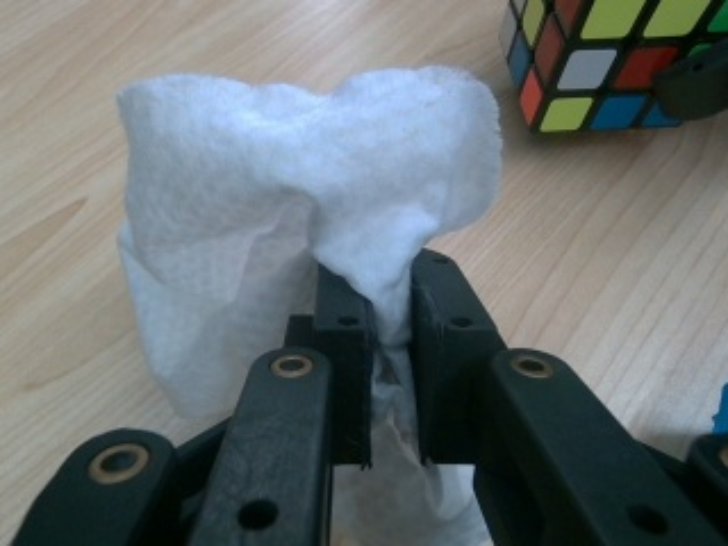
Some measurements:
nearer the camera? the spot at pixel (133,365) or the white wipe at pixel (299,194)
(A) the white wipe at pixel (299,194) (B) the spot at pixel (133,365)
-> A
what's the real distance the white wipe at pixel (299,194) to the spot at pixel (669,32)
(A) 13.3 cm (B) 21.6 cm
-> A
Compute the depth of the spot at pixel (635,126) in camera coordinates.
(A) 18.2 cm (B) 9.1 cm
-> A
